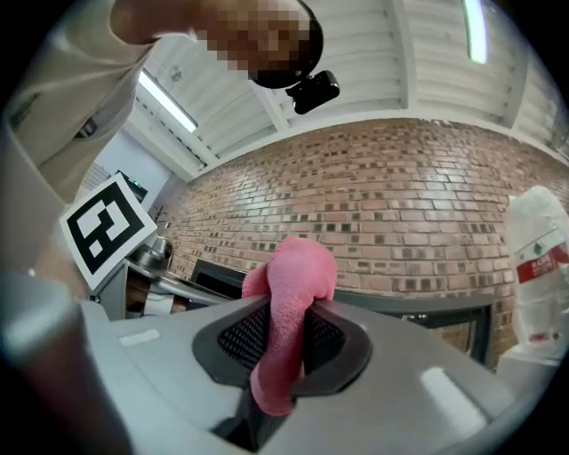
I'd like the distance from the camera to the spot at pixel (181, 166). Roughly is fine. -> 202 centimetres.
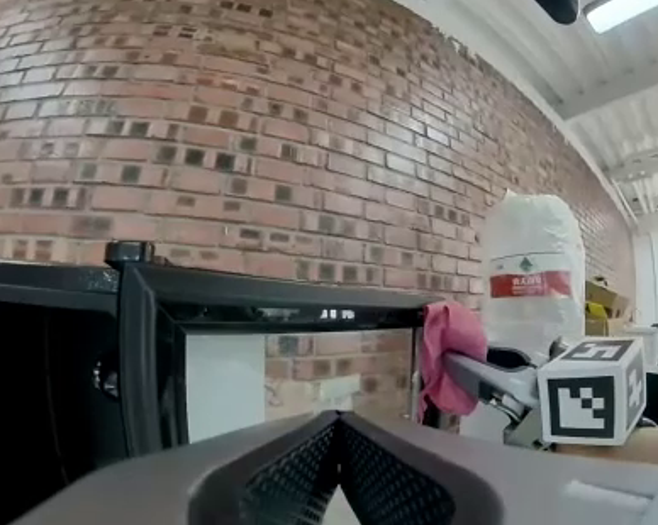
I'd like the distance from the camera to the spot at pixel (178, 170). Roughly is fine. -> 53 centimetres.
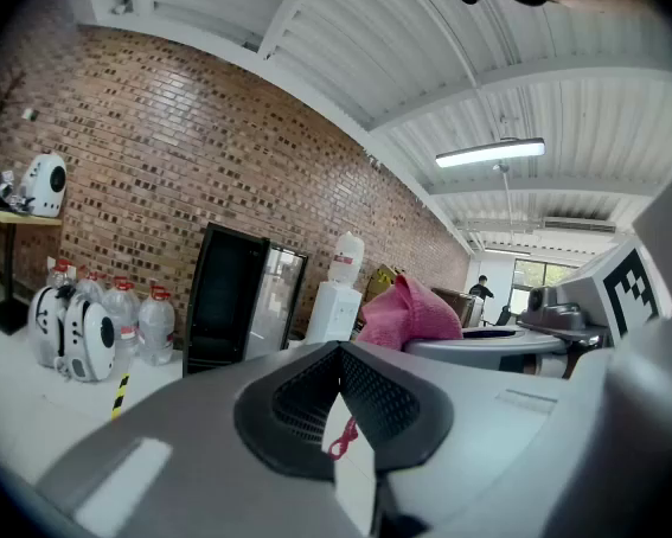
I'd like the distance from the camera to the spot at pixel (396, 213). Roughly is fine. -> 239 centimetres.
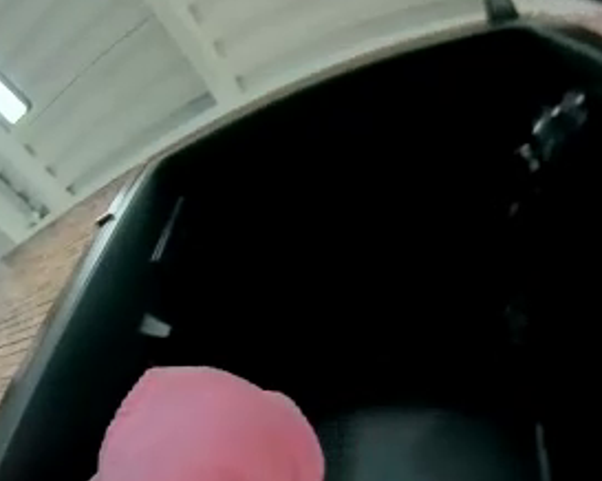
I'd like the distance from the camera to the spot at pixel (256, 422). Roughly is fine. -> 9 centimetres.
